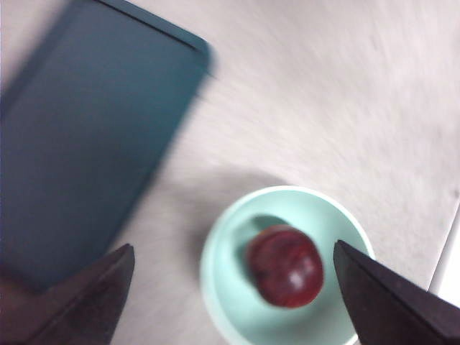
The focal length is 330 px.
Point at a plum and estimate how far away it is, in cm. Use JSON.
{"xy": [283, 260], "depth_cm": 22.6}
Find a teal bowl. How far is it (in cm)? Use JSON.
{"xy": [245, 319], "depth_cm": 25.2}
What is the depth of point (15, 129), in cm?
28.9
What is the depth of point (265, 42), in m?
0.320
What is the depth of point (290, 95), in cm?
31.1
